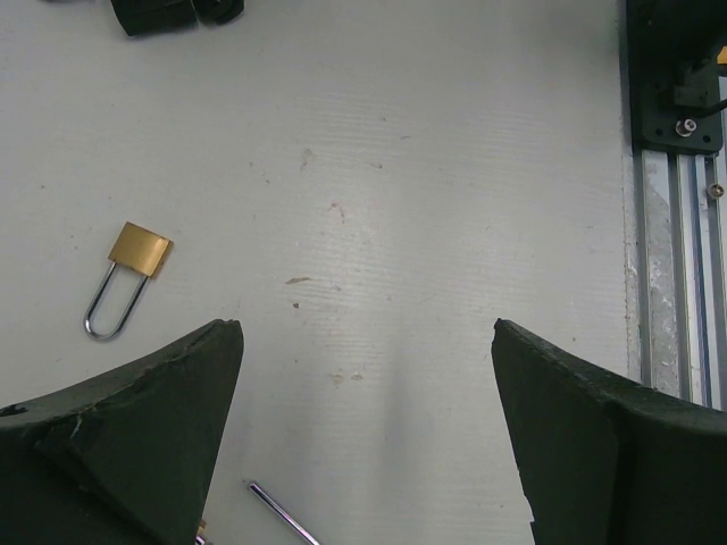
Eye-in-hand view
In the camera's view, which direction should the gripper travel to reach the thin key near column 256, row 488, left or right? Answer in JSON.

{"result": "left"}

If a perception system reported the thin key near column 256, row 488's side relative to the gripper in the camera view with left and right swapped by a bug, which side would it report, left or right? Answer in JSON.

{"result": "right"}

